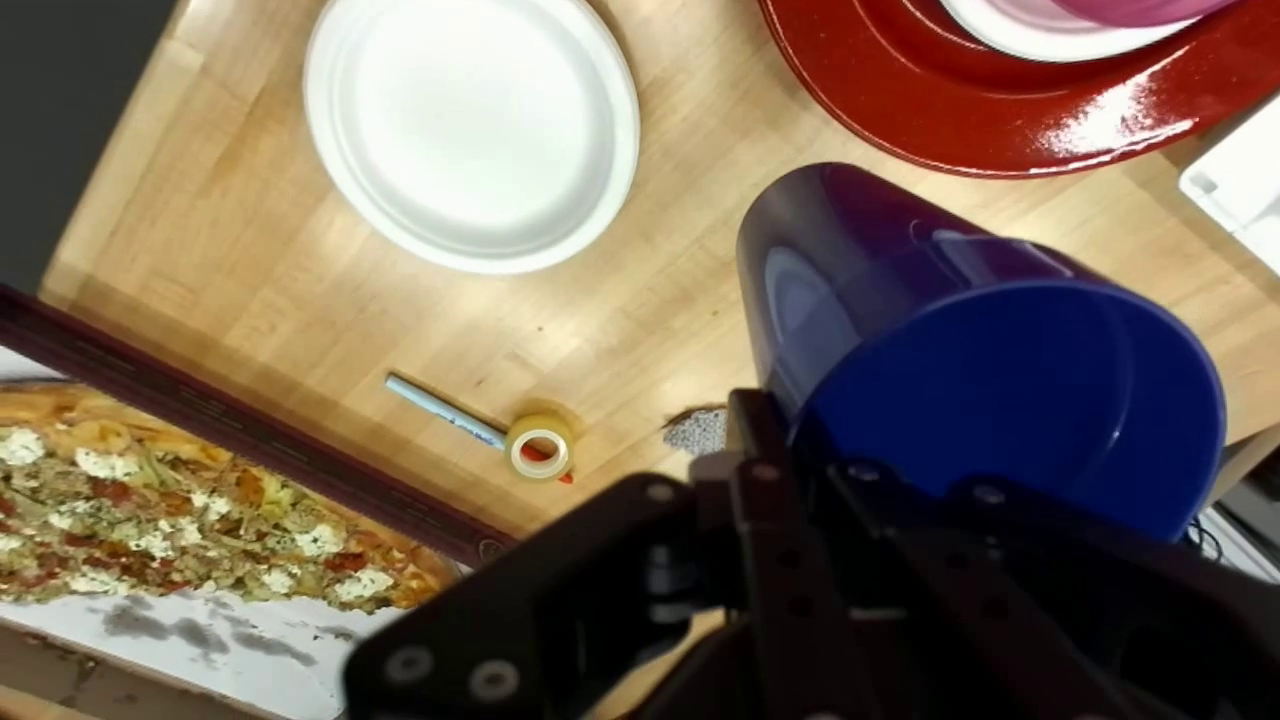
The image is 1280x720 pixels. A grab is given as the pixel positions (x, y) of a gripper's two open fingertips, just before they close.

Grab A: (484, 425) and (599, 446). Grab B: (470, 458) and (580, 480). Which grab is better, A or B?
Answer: A

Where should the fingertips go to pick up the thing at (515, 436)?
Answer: [[492, 429], [591, 450]]

